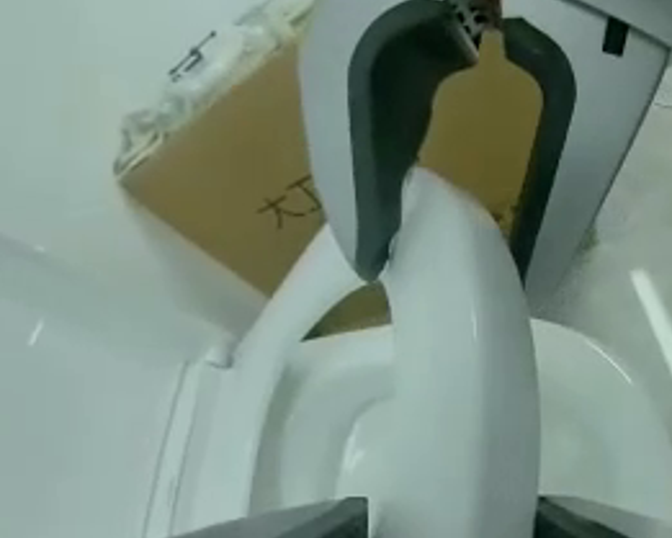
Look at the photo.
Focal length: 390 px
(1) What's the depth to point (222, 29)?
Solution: It's 42.4 in away.
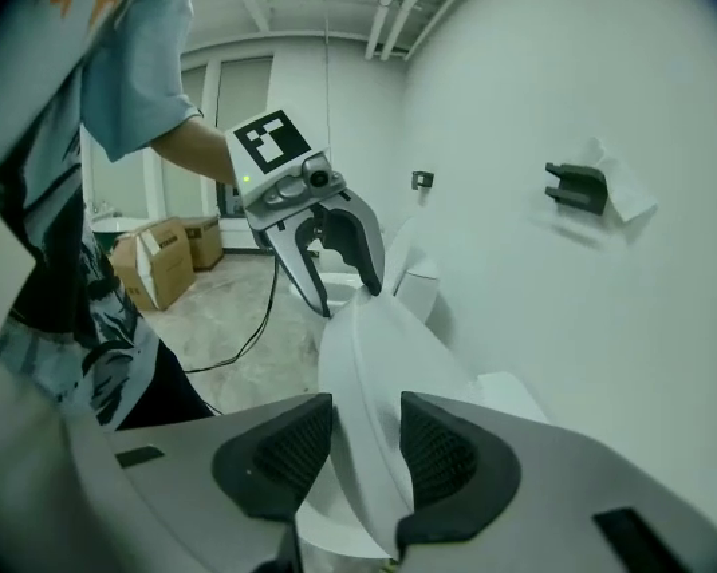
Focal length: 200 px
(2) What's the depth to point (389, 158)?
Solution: It's 84.3 in away.
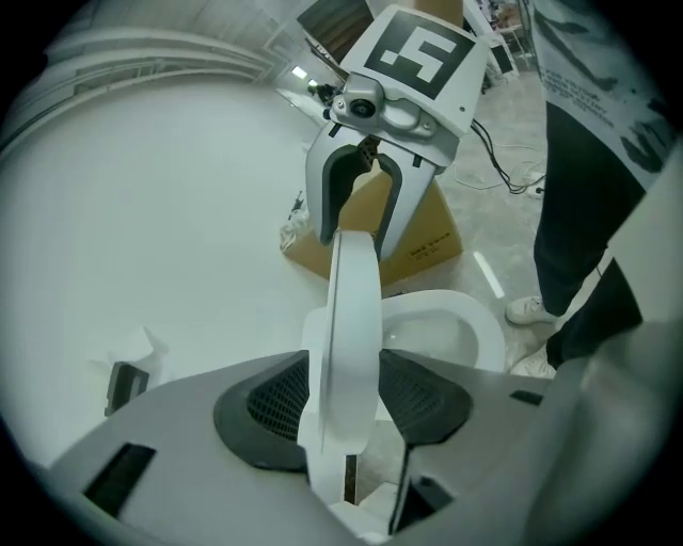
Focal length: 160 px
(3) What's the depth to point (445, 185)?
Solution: It's 42.2 in away.
